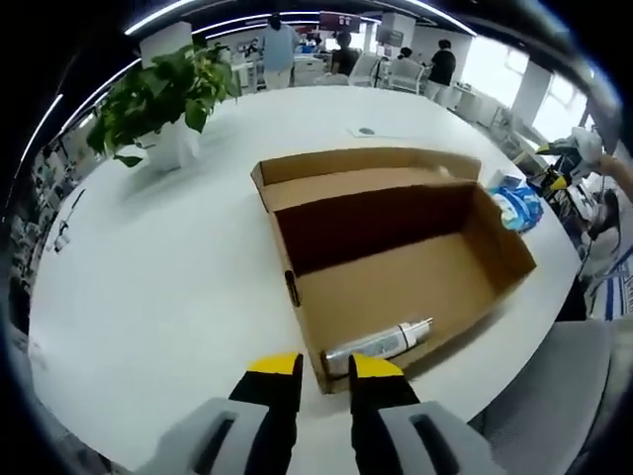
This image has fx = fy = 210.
From the camera's viewpoint, the closer of the spot at pixel (428, 200) and the white pot located at (173, 146) is the spot at pixel (428, 200).
Relative to the open brown cardboard shoe box located at (396, 262), the spot at pixel (281, 86) is further back by 1.648 m.
Along the camera's viewing axis, the round white table located at (148, 277) is 0.232 m out.
The white cap located at (409, 334) and the spot at pixel (395, 216) differ in depth, and the closer of them is the white cap located at (409, 334).
Seen from the camera, the spot at pixel (455, 362) lies at a depth of 0.195 m.
